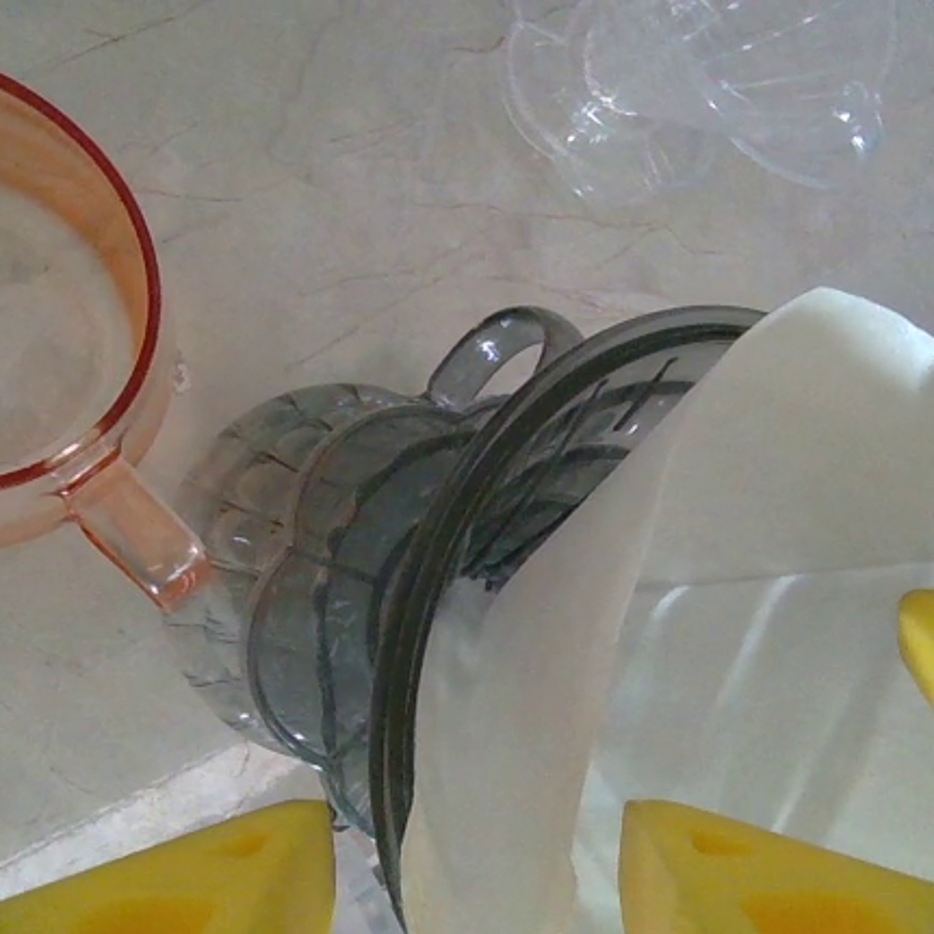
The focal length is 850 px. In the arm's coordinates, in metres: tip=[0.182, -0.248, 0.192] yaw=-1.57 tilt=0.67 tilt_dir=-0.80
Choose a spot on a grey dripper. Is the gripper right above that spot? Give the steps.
Grey dripper: pixel (313, 588)
Going straight down, the gripper lands at: (478, 844)
Error right in the picture ≈ 0.008 m, ignoring height (the point only appears left of the landing spot because of the viewpoint)
Error up in the picture ≈ 0.022 m
Picture right, in the arm's axes = (cos(yaw), sin(yaw)) = (cos(-1.57), sin(-1.57)) = (0.001, -1.000)
Picture up, in the arm's axes = (-sin(yaw), cos(yaw)) = (1.000, 0.001)
Move = error right · picture right + error up · picture up = 0.008 · (0.001, -1.000) + 0.022 · (1.000, 0.001) = (0.022, -0.008) m
Goal = tip + move = (0.182, -0.248) + (0.022, -0.008) = (0.204, -0.256) m
Distance to move = √(0.022² + (-0.008)²) = 0.023 m
Lined up (within 0.02 m)? 0.023 ≥ 0.02, so no
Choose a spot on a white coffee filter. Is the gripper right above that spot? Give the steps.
White coffee filter: pixel (831, 499)
Going straight down, the gripper lands at: (478, 844)
Error right in the picture ≈ 0.064 m
Error up in the picture ≈ 0.038 m
Picture right, in the arm's axes = (cos(yaw), sin(yaw)) = (cos(-1.57), sin(-1.57)) = (0.001, -1.000)
Picture up, in the arm's axes = (-sin(yaw), cos(yaw)) = (1.000, 0.001)
Move = error right · picture right + error up · picture up = 0.064 · (0.001, -1.000) + 0.038 · (1.000, 0.001) = (0.038, -0.064) m
Goal = tip + move = (0.182, -0.248) + (0.038, -0.064) = (0.220, -0.312) m
Distance to move = √(0.038² + (-0.064)²) = 0.074 m
Lined up (within 0.02 m)? 0.074 ≥ 0.02, so no
